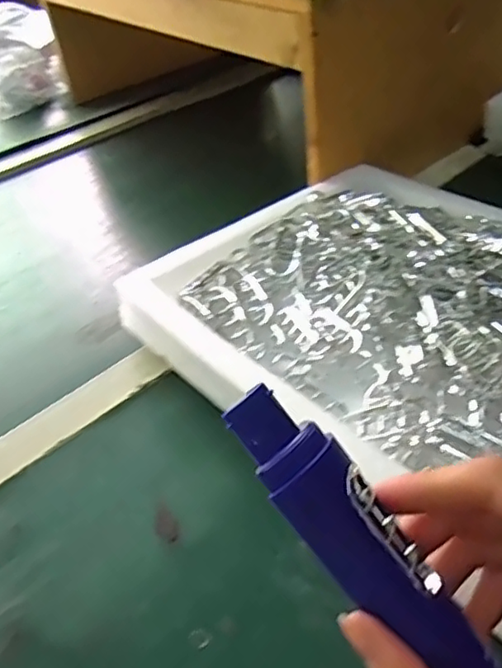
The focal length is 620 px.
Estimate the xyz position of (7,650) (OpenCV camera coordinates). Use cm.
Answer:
(-12.3, 16.0, 32.3)

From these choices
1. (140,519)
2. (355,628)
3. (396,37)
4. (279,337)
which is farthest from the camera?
(396,37)

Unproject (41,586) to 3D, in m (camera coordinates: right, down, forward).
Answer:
(-0.114, 0.138, 0.347)

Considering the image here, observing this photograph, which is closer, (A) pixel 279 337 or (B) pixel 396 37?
(A) pixel 279 337

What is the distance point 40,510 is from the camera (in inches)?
15.07

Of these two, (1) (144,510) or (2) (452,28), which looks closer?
(1) (144,510)

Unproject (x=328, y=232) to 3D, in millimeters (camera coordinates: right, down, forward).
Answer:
(63, -83, 501)

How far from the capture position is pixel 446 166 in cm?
68.1

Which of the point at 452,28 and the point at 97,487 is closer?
the point at 97,487

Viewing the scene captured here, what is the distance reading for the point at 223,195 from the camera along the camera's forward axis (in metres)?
0.869

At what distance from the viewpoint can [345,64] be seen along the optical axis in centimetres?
57.2

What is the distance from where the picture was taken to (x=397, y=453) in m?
0.336

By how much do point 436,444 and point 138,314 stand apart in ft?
0.761

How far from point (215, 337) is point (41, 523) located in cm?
15.4

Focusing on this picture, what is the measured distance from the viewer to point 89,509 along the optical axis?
15.00 inches

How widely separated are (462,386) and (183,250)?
25.7cm

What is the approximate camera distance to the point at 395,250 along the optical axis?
45.7 cm

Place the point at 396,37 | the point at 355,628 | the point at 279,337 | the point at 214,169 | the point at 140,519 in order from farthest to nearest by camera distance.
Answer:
the point at 214,169 > the point at 396,37 > the point at 279,337 > the point at 140,519 > the point at 355,628

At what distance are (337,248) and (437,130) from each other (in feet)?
1.007

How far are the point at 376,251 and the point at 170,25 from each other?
1.243 ft

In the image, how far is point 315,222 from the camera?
51.2 centimetres

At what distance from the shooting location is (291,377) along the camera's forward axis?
0.401 m

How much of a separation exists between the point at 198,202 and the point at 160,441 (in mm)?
526
